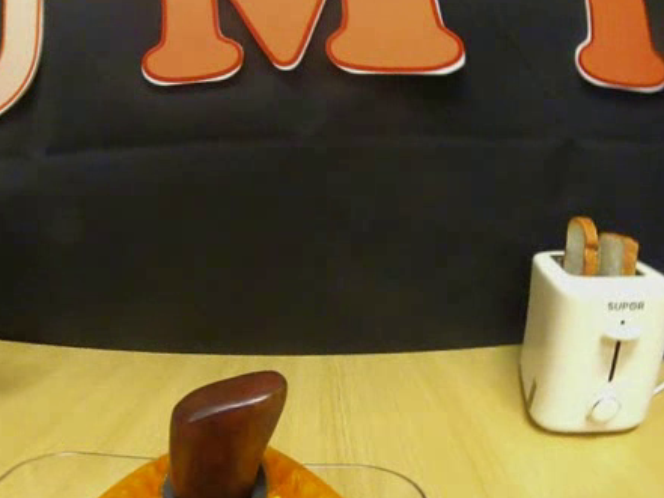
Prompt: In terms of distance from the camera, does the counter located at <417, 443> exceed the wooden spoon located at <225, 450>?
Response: Yes

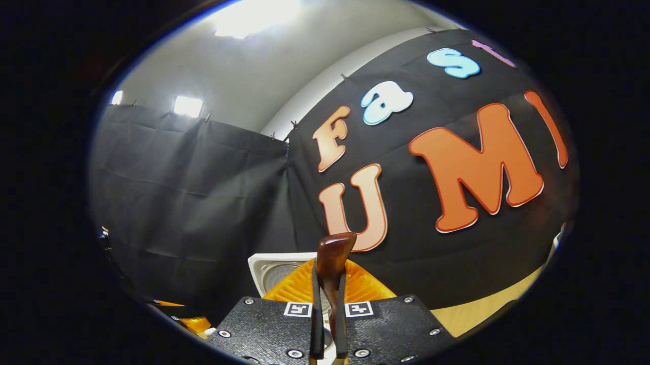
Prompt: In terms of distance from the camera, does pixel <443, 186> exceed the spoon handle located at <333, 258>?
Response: Yes

